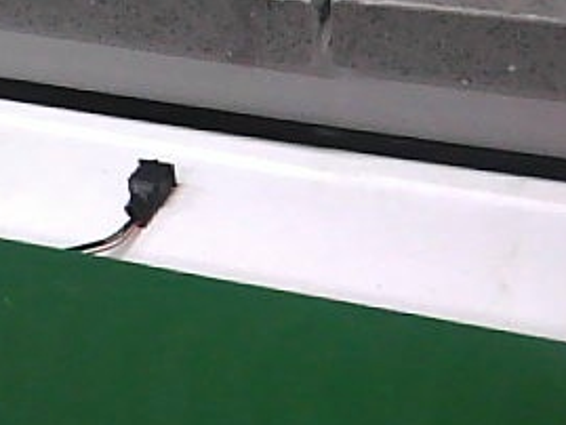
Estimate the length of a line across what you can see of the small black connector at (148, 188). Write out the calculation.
Real size ≈ 3.6 cm
Endpoints: (130, 217), (164, 163)
Size in the image = sqrt((164 - 130)^2 + (217 - 163)^2) = 64 px
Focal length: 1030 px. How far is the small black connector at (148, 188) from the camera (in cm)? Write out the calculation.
Depth = focal length * real size / size in the image = 1030 * 3.6 / 64 = 57.9 cm
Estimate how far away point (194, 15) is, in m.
0.533
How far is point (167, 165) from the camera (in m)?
0.558
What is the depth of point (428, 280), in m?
0.502
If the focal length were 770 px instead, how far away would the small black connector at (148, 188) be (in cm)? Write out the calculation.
Depth = focal length * real size / size in the image = 770 * 3.6 / 64 = 43.3 cm
